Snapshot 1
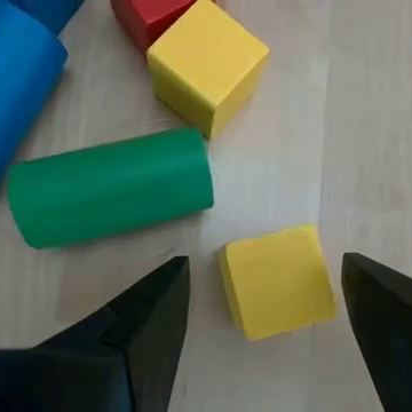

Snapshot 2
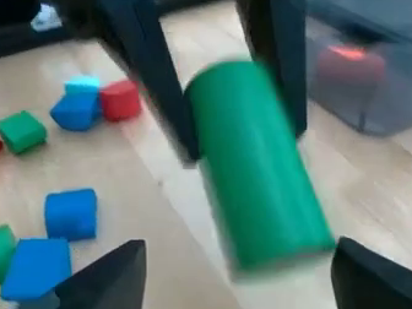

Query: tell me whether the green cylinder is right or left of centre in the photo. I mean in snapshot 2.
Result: right
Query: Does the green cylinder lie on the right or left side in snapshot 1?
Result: left
